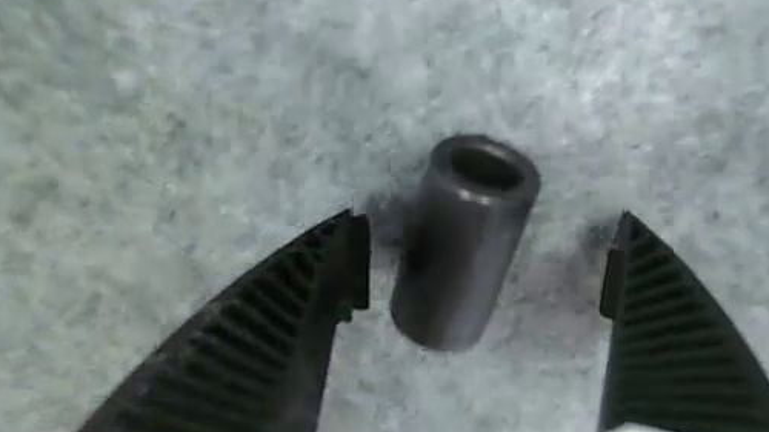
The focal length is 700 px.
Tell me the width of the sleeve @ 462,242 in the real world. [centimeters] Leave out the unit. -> 1.7
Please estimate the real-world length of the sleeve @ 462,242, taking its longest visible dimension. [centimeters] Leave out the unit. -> 3.5
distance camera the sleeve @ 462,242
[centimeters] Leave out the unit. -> 10.2
